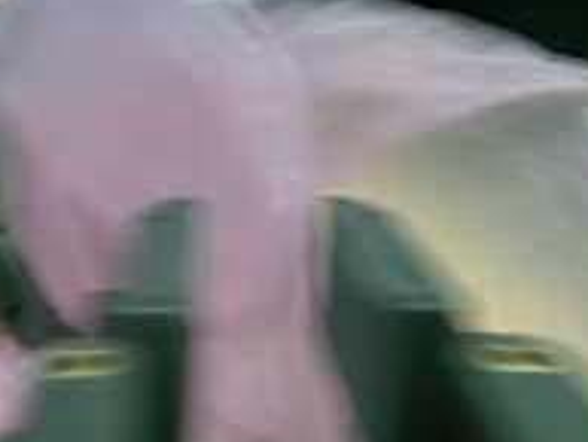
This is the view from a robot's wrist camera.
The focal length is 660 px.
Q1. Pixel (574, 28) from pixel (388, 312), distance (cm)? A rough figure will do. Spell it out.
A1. One hundred sixty-six centimetres.

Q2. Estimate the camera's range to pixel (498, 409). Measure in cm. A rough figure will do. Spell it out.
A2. Seven centimetres.

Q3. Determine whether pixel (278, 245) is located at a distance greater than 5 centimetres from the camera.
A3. Yep.

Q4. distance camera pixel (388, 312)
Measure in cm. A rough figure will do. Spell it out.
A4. Eight centimetres.

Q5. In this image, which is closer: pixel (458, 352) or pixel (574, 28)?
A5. Pixel (458, 352).

